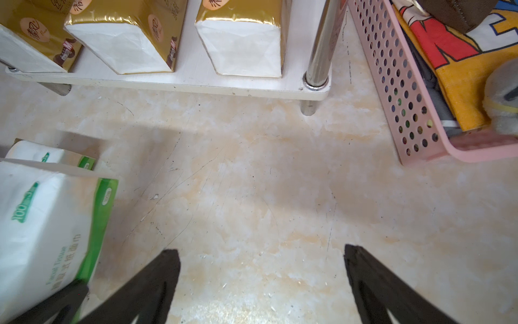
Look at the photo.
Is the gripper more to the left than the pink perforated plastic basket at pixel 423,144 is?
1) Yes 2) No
1

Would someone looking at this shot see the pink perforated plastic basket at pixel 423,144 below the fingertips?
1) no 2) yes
1

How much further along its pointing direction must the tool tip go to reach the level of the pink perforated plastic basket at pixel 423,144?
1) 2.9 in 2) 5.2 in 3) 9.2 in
2

